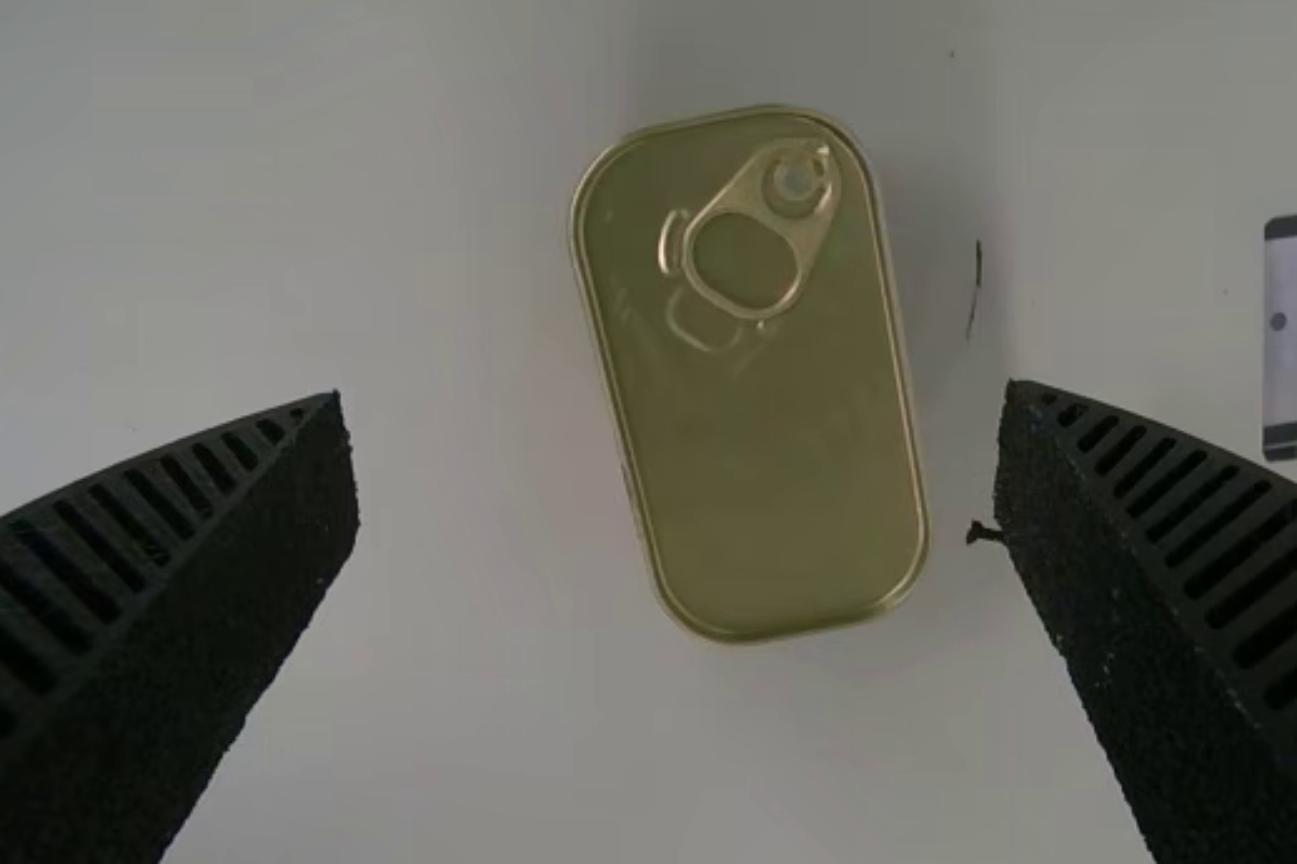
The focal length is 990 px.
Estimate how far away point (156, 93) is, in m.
0.215
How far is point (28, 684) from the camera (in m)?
0.073
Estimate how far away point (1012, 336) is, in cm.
23.5
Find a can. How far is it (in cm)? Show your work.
Position in the image: (729, 251)
Edges: (706, 119), (801, 628)
Apparent size = sqrt((801 - 706)^2 + (628 - 119)^2) = 518 px
Actual size ≈ 10.0 cm
Depth = focal length * actual size / apparent size = 990 * 10.0 / 518 = 19.1 cm
